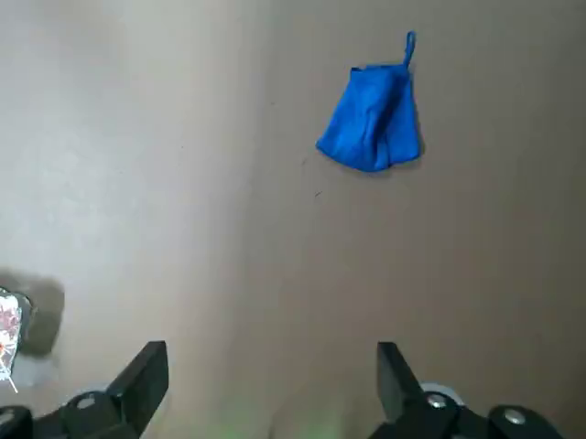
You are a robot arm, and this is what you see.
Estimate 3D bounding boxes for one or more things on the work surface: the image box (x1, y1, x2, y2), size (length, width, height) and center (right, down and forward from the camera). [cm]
blue cloth pouch: [317, 31, 420, 172]; [19.0, 15.4, 2.6]; [11.2, -16.8, 52.7] cm

